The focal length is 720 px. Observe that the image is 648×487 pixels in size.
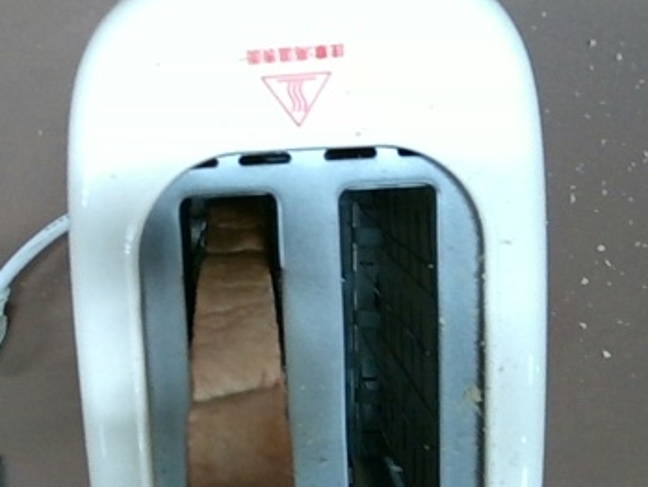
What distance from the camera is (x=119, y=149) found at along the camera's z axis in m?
0.175

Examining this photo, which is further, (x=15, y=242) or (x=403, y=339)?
(x=15, y=242)

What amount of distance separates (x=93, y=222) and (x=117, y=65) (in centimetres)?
4.0

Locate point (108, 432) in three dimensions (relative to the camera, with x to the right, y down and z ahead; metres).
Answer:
(-0.058, 0.051, 0.191)

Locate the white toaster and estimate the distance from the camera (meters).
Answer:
(305, 34), 0.176 meters

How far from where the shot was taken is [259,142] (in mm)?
180

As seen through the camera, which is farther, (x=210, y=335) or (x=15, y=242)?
(x=15, y=242)

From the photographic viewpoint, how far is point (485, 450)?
0.204 metres

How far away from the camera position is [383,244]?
22.0 centimetres

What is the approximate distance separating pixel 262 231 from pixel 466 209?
0.180 feet

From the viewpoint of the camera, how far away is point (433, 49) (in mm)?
183

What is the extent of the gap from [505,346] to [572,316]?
0.192m

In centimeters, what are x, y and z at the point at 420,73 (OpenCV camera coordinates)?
(2.4, -4.3, 18.3)

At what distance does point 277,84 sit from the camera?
177 millimetres

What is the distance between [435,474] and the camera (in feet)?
0.693

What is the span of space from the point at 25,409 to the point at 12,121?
0.144m

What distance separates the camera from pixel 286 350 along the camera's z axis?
7.78 inches
